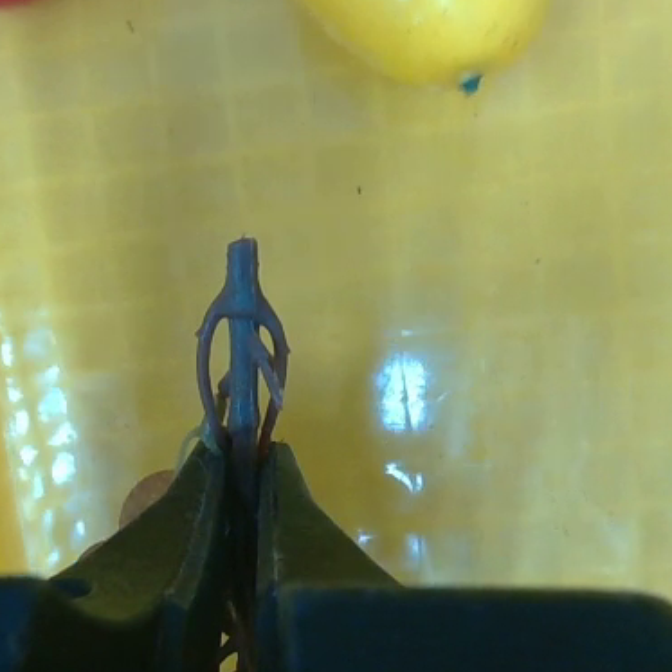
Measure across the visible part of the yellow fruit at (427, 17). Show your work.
Physical span ≈ 6.1 cm
Endpoints: (314, 17), (543, 17)
Span in the image = 543 - 314 = 229 px
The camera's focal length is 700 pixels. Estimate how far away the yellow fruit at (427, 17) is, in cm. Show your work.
Depth = focal length · physical span / span in the image = 700 · 6.1 / 229 = 18.6 cm
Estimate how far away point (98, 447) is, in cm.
24.4
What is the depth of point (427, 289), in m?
0.228
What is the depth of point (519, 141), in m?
0.219
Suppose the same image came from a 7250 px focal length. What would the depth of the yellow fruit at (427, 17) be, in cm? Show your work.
Depth = focal length · physical span / span in the image = 7250 · 6.1 / 229 = 193.1 cm
